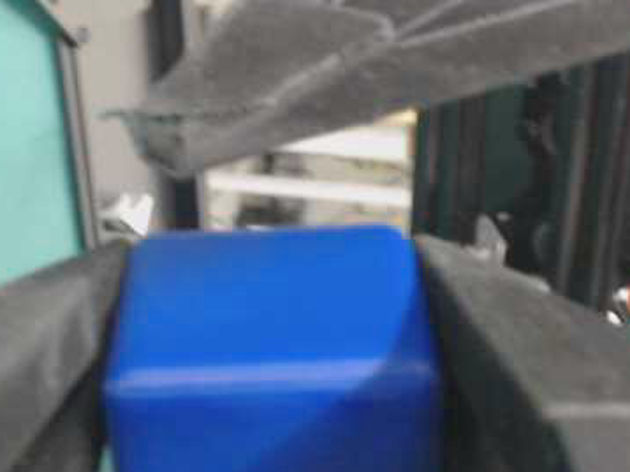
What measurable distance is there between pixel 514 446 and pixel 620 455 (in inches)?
0.51

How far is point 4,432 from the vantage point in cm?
10.0

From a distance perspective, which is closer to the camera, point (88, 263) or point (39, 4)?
point (88, 263)

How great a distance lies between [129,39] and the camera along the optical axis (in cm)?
67.4

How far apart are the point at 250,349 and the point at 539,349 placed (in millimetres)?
37

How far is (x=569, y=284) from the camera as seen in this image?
22.7cm

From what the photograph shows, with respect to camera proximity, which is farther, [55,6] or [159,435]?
[55,6]

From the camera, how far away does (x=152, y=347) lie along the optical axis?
13.3 cm

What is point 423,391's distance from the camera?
0.417 ft

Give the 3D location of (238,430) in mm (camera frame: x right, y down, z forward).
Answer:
(-9, 22, 129)

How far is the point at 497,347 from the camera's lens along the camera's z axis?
0.109 meters

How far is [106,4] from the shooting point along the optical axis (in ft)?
1.993

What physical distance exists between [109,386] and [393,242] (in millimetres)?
43

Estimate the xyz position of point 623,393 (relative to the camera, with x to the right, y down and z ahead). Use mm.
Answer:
(26, 13, 98)

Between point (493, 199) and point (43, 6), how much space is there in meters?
0.370

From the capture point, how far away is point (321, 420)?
12.9 cm

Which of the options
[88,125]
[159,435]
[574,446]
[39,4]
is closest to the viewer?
[574,446]
